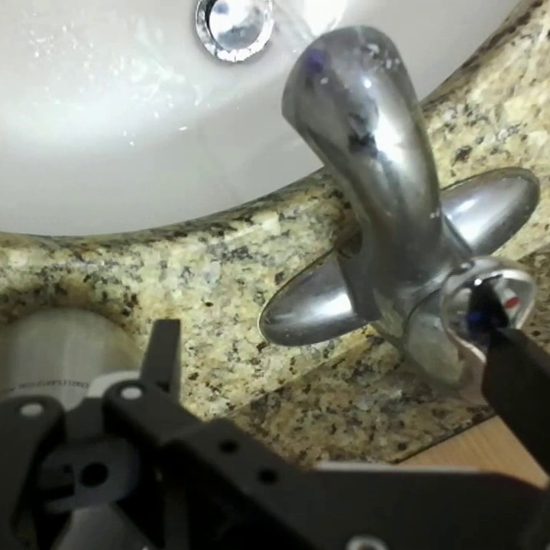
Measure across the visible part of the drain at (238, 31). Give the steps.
Actual size ≈ 3.3 cm
Endpoints: (195, 31), (273, 31)
Size in the image = 273 - 195 = 78 px
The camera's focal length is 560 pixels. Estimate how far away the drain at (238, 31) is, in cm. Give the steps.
Depth = focal length × actual size / size in the image = 560 × 3.3 / 78 = 23.7 cm
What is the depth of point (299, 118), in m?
0.19
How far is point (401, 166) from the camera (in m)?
0.18
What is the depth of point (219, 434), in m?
0.10
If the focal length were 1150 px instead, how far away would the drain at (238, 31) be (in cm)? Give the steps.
Depth = focal length × actual size / size in the image = 1150 × 3.3 / 78 = 48.7 cm
